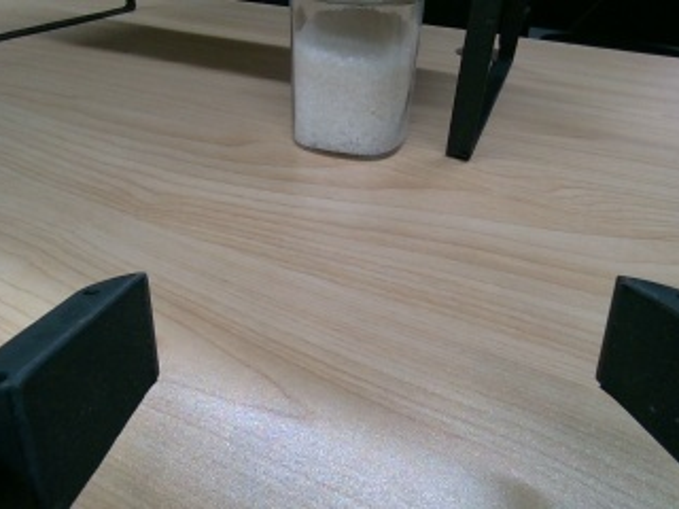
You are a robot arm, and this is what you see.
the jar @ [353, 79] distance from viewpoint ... 285 mm
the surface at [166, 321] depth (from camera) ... 190 mm
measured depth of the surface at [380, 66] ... 280 mm
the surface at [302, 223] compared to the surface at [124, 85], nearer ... The surface at [302, 223]
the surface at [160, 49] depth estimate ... 496 mm
